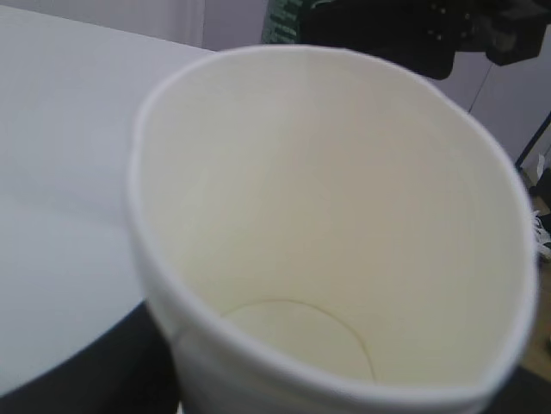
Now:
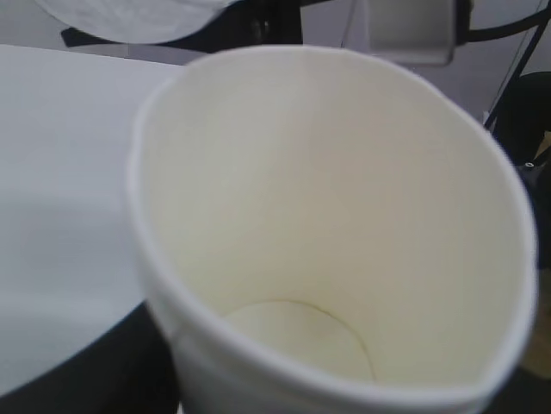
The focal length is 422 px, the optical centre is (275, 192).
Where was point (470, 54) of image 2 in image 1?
[530, 95]
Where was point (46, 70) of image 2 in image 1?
[154, 54]
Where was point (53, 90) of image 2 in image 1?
[160, 69]
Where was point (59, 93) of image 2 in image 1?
[165, 72]
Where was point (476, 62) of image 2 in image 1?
[536, 103]
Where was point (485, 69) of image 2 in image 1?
[545, 111]
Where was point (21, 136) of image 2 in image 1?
[137, 98]
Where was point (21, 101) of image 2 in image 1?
[135, 73]
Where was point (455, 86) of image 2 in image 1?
[512, 125]
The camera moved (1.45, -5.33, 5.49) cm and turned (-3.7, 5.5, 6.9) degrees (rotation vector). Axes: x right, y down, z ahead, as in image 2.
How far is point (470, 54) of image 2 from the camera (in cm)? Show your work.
Match in image 1: (530, 95)
Lens distortion: small
Without the rotation = (530, 95) rotated by (3.7, -5.5, -6.9) degrees = (467, 45)
Disparity in y = 45 - 54 = -9 px, too small to triangulate
Depth by eye ≈ 151.7 cm
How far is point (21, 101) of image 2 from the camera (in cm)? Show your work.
Match in image 1: (135, 73)
Lens distortion: small
Without the rotation = (135, 73) rotated by (3.7, -5.5, -6.9) degrees = (69, 59)
Disparity in x = 69 - 21 = 48 px
Pixels from centre = 69 - 275 = -206 px
Depth = (focal length × move right - pixels from centre × move ahead) / disparity = (422 × 1.45 - (-206) × 5.49) / 48 = (611.9 - (-1130.94)) / 48 = 1742.84 / 48 = 36.3 cm
